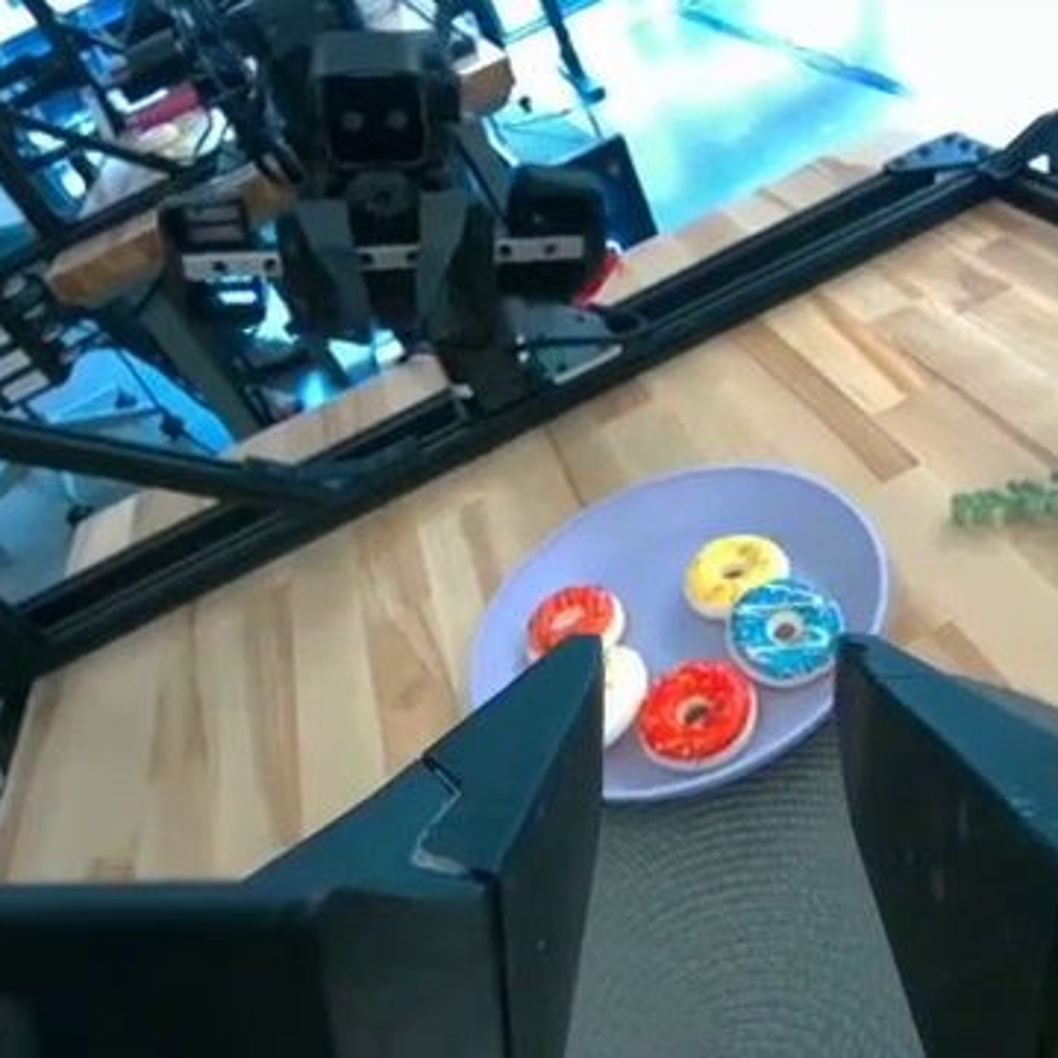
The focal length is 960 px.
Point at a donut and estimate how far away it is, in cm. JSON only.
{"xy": [742, 559], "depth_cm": 44.7}
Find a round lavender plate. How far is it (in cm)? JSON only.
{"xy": [624, 545], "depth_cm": 50.0}
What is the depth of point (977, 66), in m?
3.150
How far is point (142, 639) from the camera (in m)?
0.615
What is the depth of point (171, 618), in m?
0.620
